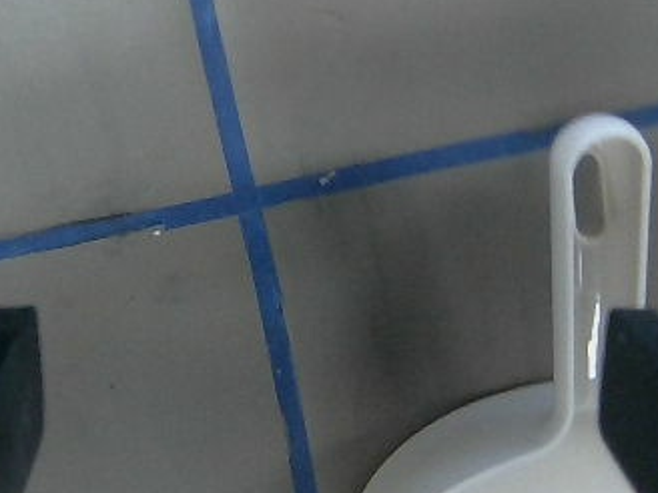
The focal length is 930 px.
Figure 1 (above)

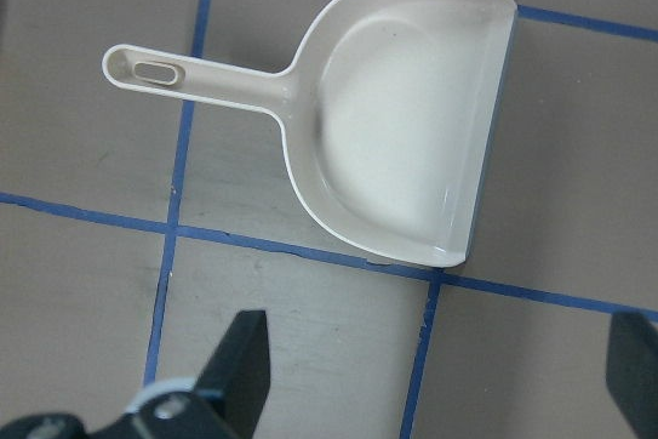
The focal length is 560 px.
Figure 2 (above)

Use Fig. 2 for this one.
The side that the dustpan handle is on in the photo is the left.
